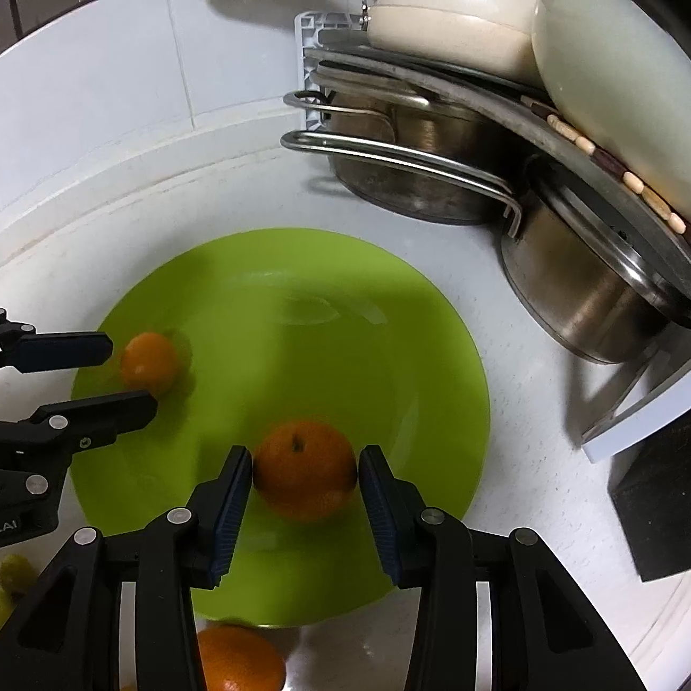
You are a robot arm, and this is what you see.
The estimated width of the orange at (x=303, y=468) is thirty-five millimetres.
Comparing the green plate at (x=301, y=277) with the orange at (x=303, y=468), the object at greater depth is the green plate.
